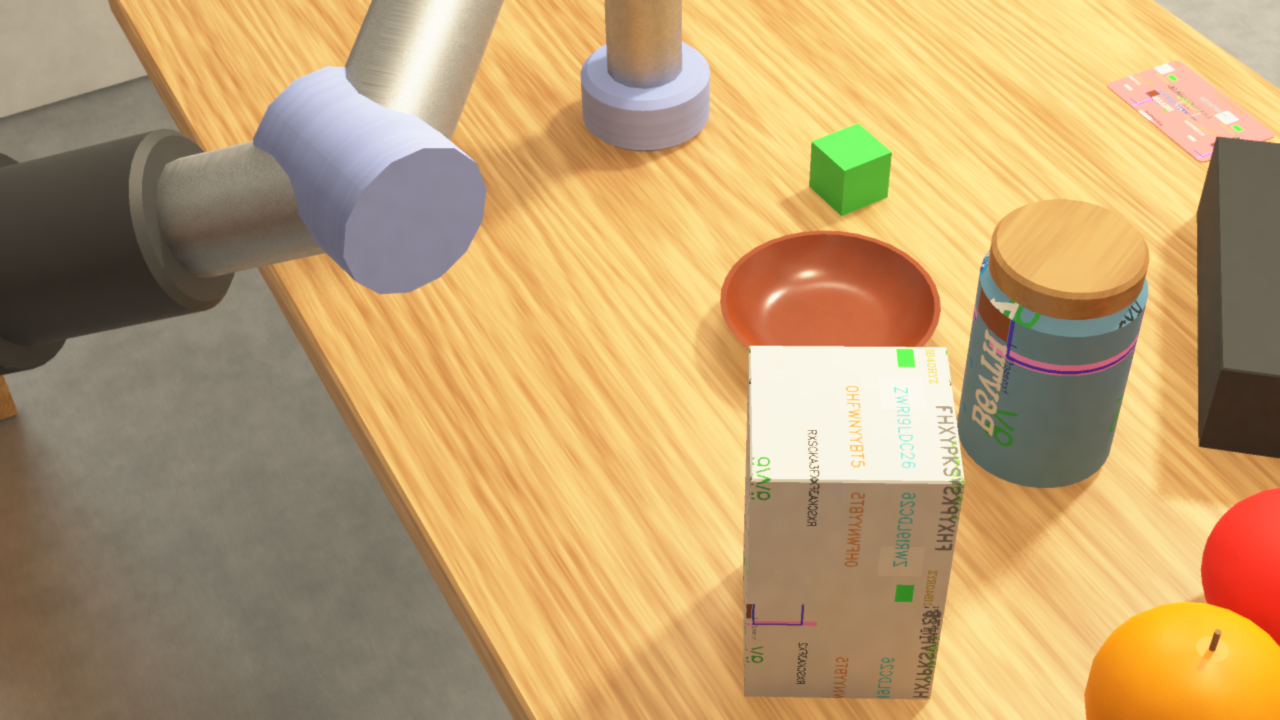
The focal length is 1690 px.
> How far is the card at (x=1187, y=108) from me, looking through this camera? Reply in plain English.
The estimated depth of the card at (x=1187, y=108) from the camera is 976 millimeters.
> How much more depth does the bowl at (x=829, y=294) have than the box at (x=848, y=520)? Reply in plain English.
The distance from the camera to the bowl at (x=829, y=294) minus the distance to the box at (x=848, y=520) comes out to 249 millimeters.
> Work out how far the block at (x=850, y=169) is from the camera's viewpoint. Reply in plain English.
The estimated depth of the block at (x=850, y=169) from the camera is 894 millimeters.
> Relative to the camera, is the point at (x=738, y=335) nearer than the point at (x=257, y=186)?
No.
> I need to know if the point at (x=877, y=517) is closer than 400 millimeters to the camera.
No.
